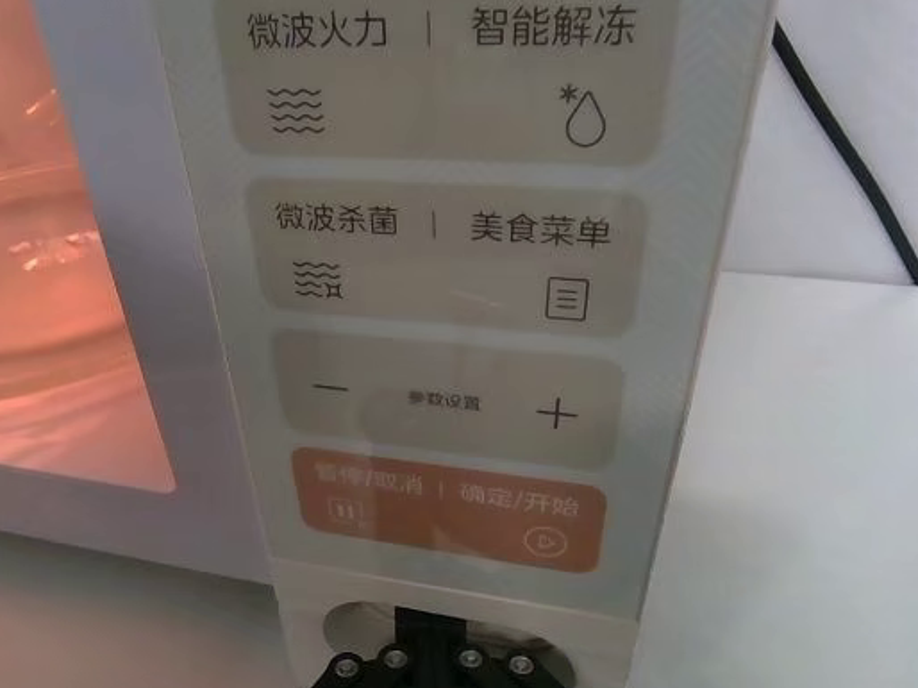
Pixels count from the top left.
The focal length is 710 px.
**Question:** Give me the depth of the orange-pink rectangular key.
1) 0.073 metres 2) 0.244 metres 3) 0.133 metres 4) 0.040 metres
**Answer:** 3

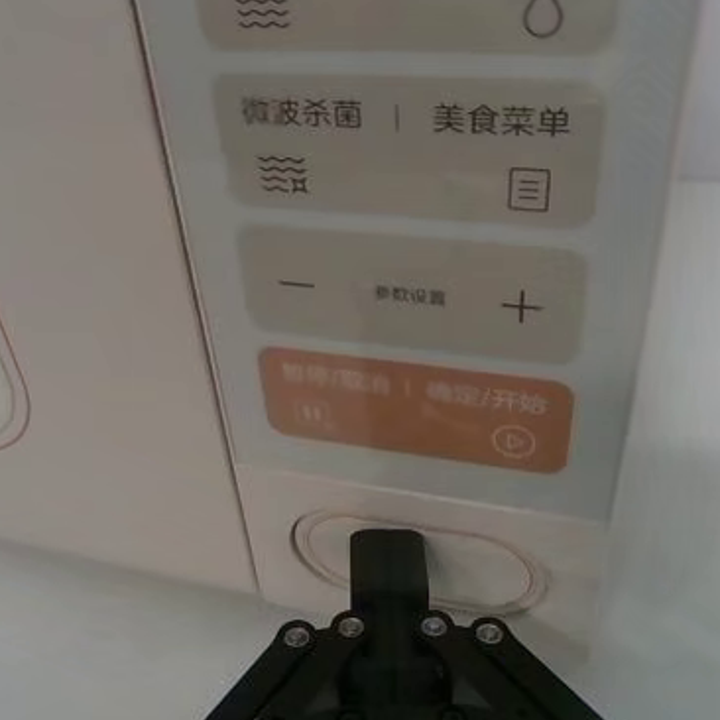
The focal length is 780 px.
**Question:** Give me the depth of the button.
1) 0.266 metres 2) 0.108 metres 3) 0.169 metres 4) 0.069 metres
**Answer:** 3

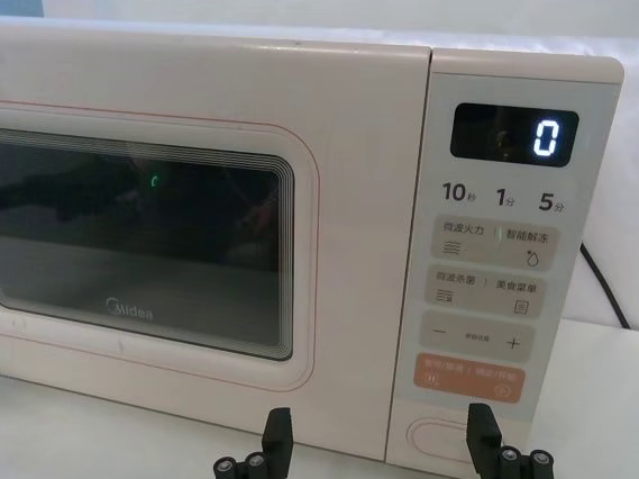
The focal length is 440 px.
**Question:** Give me the depth of the wide pill-shaped button.
1) 0.263 metres 2) 0.409 metres
**Answer:** 1

